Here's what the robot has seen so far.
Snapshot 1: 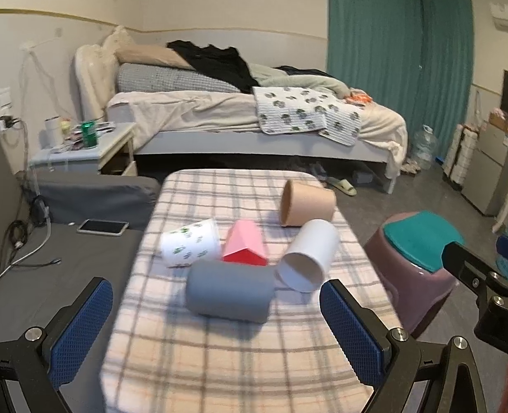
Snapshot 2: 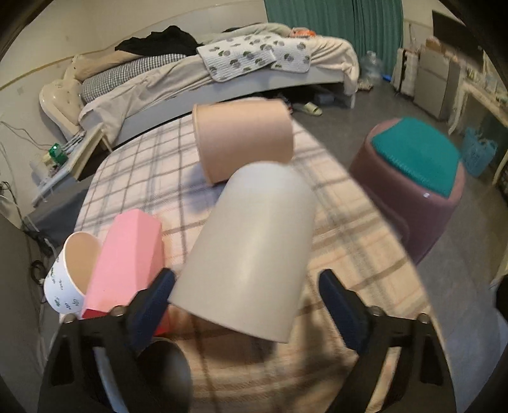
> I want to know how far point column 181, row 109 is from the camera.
~986 mm.
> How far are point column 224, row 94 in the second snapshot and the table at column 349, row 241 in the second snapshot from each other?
~1153 mm.
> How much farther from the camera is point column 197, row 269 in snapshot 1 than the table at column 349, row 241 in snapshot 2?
138 mm.
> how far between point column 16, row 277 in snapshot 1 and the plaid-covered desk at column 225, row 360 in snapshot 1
~670 mm.
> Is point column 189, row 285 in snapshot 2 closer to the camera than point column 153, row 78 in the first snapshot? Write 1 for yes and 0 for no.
1
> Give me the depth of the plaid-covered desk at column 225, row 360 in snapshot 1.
~251 mm.
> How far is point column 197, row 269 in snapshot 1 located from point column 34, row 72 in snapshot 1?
~1204 mm.
